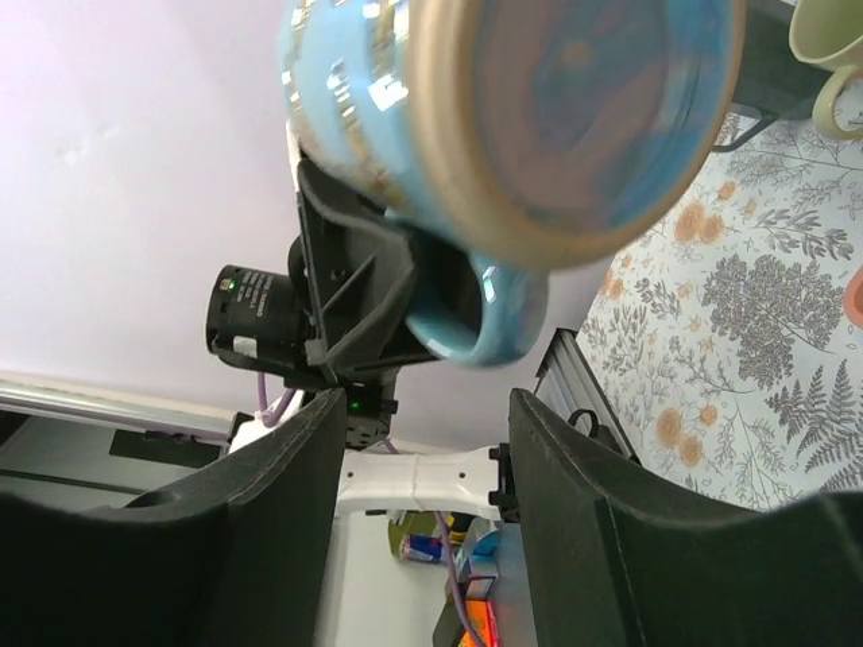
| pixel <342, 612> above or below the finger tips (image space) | below |
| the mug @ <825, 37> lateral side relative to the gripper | right |
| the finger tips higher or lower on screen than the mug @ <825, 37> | lower |
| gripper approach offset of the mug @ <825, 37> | 0.29 meters |
